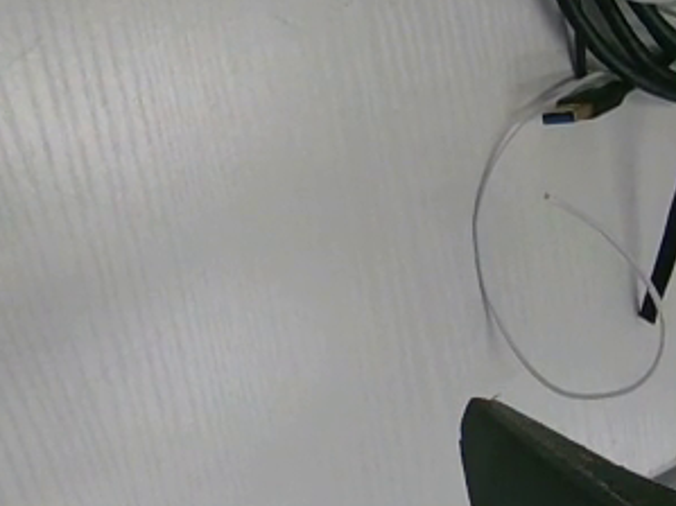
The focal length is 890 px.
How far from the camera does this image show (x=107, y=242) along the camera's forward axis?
24.9 cm

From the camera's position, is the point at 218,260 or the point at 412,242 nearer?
the point at 218,260

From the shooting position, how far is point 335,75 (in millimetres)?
283

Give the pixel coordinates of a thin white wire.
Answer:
(584, 396)

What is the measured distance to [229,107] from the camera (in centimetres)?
26.5

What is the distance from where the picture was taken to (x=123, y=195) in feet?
0.82

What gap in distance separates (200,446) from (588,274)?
16.6 centimetres

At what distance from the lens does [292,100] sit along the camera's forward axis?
27.5cm

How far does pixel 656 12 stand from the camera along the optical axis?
330 millimetres

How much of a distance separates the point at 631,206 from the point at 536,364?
0.07m

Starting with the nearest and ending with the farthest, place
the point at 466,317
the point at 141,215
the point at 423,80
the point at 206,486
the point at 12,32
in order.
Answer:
the point at 12,32 → the point at 141,215 → the point at 206,486 → the point at 423,80 → the point at 466,317

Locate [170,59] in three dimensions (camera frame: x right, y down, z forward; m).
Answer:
(-0.048, -0.055, 0.253)

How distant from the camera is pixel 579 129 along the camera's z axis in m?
0.34

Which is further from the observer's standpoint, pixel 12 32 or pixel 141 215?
pixel 141 215

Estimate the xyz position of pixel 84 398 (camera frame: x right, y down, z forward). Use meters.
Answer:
(-0.074, 0.043, 0.251)

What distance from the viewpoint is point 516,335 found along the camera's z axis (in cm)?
33.7

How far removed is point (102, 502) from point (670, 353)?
0.24 metres

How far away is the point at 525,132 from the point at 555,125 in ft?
0.04
